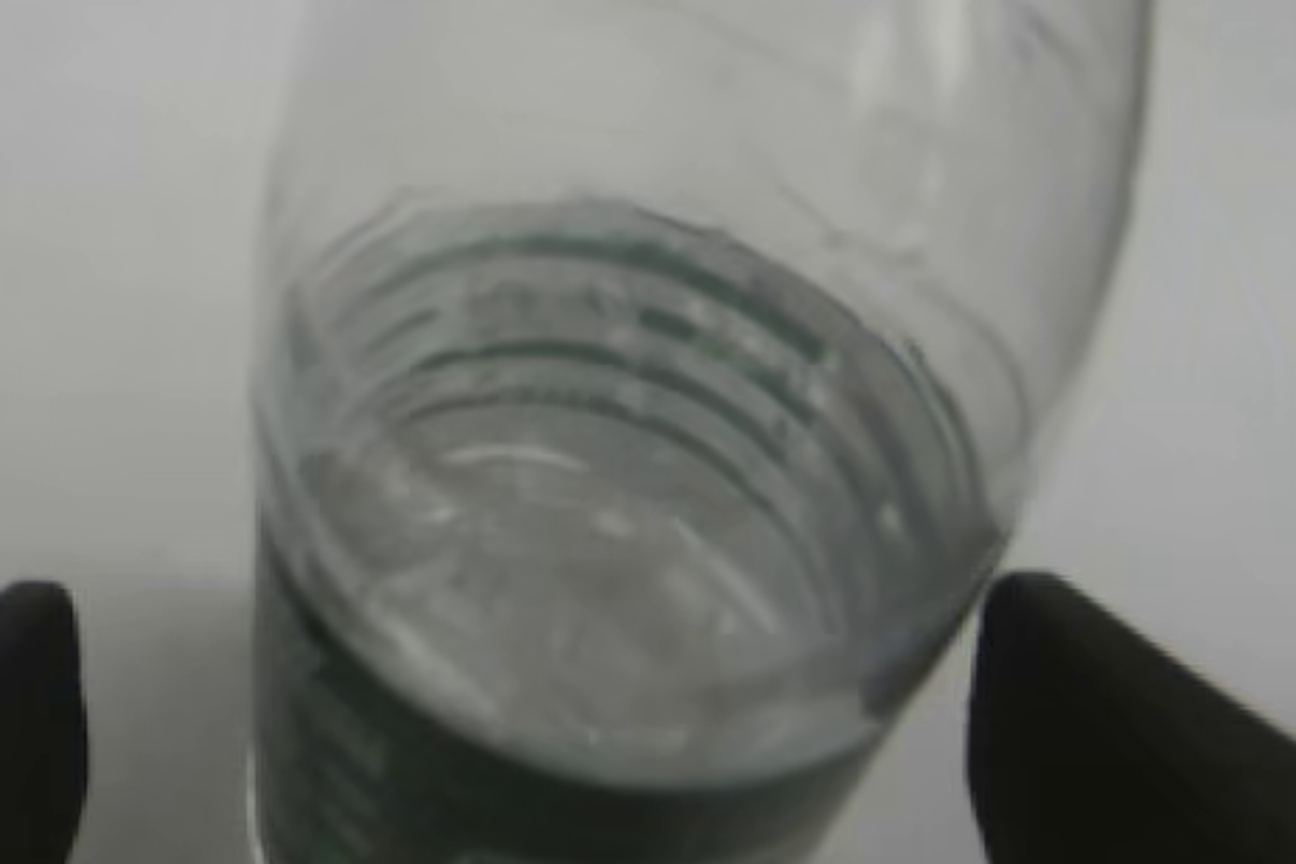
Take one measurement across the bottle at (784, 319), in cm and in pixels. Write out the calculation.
Physical size ≈ 14.6 cm
Edge pixels: (262, 316), (1093, 322)
Size in the image = √((1093 - 262)² + (322 - 316)²) = 831 px
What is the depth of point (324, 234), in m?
0.242
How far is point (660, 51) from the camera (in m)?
0.298
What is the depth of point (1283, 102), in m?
0.307
